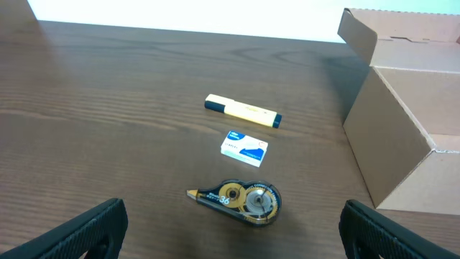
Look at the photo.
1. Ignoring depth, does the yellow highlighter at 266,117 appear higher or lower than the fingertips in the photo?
higher
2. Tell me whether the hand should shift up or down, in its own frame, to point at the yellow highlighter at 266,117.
down
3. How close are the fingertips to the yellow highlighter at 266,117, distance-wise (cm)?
25.1cm
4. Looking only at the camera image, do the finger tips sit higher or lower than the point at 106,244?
higher
